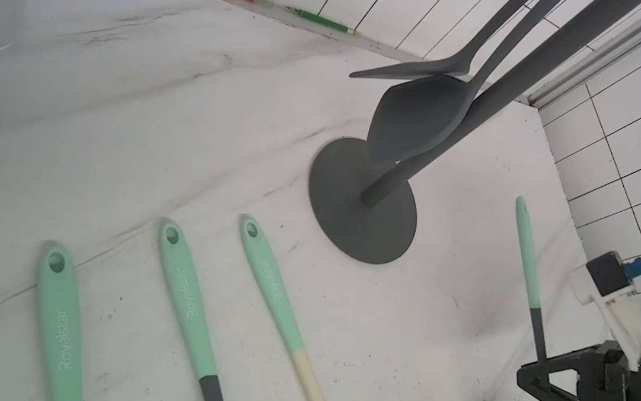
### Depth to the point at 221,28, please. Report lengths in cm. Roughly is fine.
43

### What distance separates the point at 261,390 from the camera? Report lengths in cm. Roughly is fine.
32

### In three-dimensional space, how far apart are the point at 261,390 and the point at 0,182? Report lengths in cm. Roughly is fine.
21

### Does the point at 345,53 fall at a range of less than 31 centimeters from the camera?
no

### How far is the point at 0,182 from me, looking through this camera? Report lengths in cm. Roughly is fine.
30

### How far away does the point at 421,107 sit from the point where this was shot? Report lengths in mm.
310

